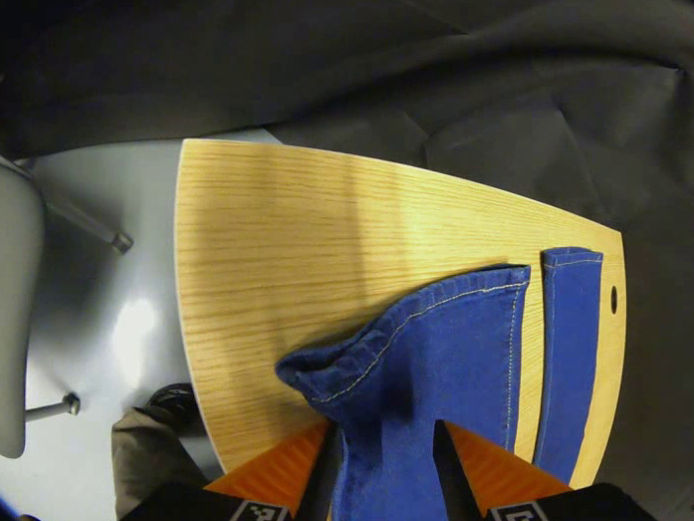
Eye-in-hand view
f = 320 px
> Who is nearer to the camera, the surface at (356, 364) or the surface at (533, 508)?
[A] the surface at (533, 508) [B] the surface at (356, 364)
[A] the surface at (533, 508)
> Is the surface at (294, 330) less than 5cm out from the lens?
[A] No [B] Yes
[A] No
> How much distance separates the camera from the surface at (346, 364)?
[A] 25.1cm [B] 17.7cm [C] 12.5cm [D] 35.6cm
[C] 12.5cm
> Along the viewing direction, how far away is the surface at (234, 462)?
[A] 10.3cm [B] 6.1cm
[A] 10.3cm
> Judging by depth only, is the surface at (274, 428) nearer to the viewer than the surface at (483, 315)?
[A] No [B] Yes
[B] Yes
